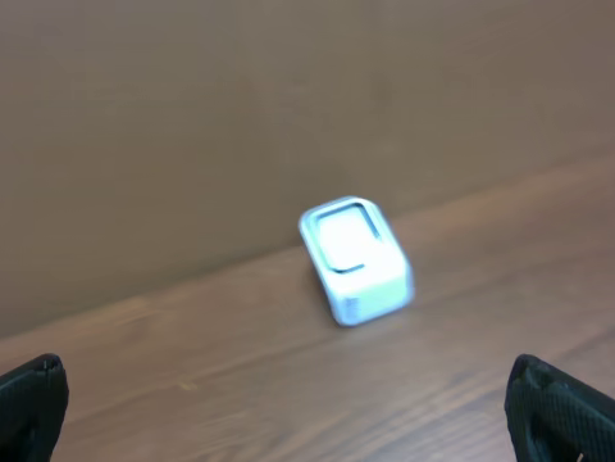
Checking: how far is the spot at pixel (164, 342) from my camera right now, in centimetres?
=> Roughly 51.5 cm.
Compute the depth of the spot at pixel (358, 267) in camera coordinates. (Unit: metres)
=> I'd say 0.462 m.
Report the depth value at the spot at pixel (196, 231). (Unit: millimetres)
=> It's roughly 559 mm from the lens.
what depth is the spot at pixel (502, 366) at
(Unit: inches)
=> Its depth is about 16.5 in.
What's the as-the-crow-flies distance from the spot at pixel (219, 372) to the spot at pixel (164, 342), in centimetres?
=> About 9.6 cm, straight-line.
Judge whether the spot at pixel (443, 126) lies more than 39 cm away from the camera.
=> Yes.
